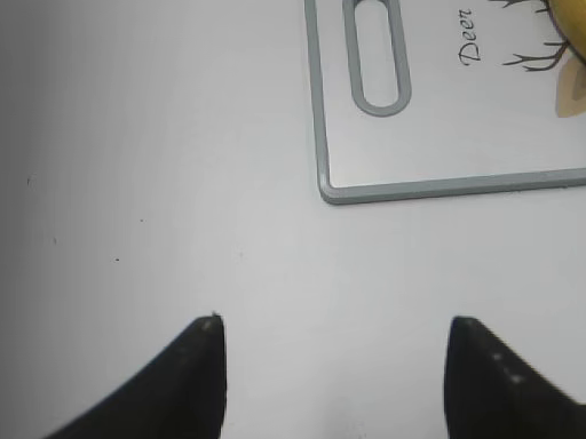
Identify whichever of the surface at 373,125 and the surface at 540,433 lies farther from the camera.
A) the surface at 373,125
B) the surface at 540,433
A
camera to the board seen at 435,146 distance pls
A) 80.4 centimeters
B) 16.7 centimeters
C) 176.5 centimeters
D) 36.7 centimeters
D
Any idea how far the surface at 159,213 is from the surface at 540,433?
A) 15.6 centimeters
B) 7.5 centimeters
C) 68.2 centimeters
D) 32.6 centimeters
D
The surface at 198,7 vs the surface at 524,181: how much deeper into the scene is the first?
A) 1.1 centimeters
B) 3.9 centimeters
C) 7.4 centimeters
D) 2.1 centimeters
C
